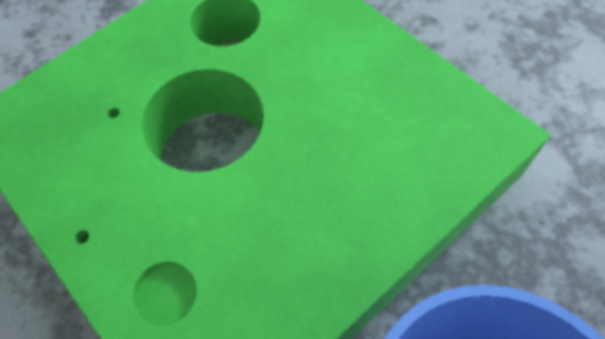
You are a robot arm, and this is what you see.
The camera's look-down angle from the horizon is 62°.
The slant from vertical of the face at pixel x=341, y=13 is 90°.
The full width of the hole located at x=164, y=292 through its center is 0.024 m.
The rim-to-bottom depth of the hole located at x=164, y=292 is 0.006 m.
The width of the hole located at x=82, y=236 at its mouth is 0.006 m.
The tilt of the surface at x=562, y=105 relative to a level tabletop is 0°.
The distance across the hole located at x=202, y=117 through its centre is 0.055 m.
